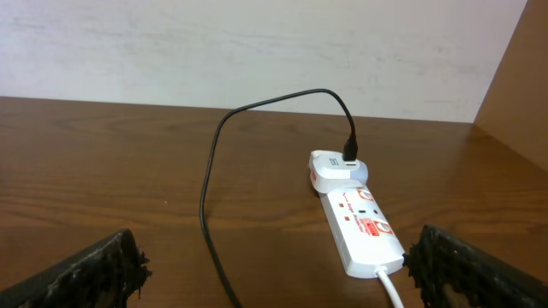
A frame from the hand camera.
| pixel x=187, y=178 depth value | 39.3cm. |
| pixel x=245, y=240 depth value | 30.6cm. |
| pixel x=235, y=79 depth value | 58.7cm. |
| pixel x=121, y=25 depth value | 51.9cm. |
